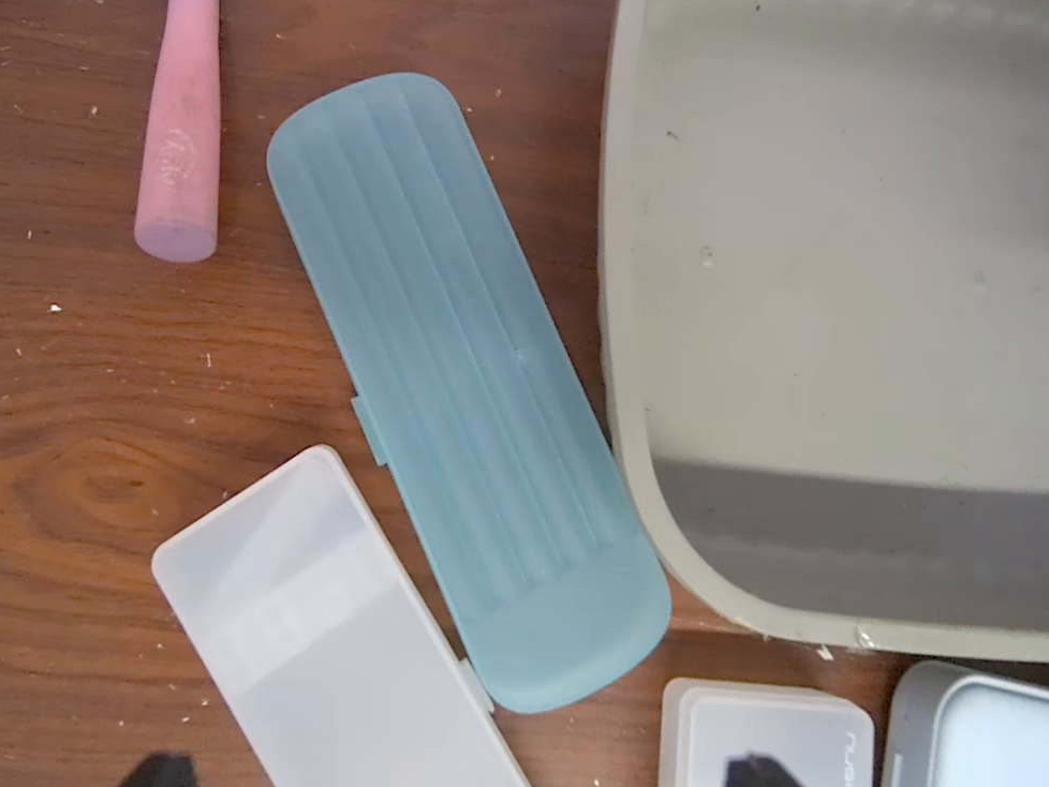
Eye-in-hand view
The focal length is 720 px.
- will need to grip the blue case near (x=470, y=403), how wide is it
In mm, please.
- 78mm
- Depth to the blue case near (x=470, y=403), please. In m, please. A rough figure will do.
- About 0.27m from the camera.
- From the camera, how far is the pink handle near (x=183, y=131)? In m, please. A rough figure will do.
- Maybe 0.25m.
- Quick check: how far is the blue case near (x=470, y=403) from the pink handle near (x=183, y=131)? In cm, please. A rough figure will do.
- The distance is about 13cm.
